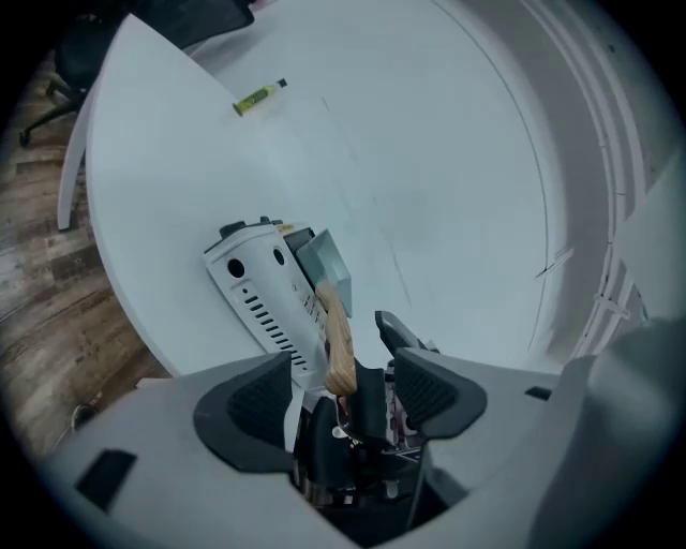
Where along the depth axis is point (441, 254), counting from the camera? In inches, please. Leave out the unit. 27
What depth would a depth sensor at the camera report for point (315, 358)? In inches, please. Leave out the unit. 9
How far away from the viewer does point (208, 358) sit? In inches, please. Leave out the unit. 5
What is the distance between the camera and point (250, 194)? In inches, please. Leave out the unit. 14
